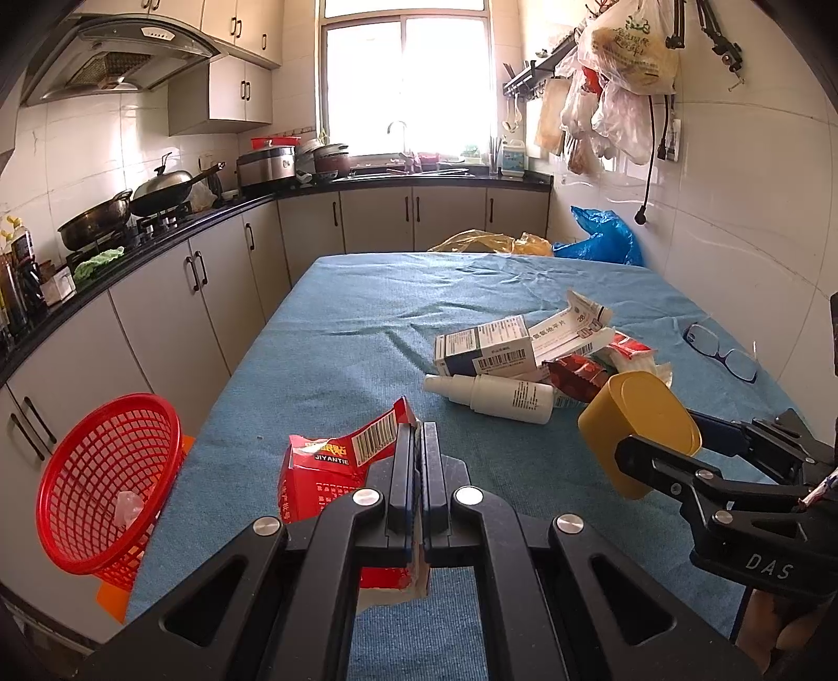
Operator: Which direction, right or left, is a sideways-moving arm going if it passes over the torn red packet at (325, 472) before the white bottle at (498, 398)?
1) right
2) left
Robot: 1)
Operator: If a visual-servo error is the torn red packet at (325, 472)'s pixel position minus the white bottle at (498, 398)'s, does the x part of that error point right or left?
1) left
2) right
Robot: 1)
